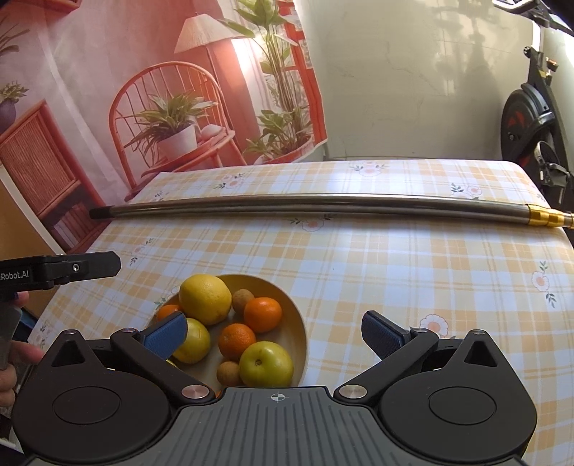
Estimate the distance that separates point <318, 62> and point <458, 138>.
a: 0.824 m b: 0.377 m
a
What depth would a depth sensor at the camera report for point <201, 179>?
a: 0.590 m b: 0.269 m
a
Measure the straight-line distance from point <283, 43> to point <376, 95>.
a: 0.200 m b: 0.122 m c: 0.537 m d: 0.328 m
c
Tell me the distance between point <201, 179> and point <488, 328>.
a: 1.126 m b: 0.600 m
b
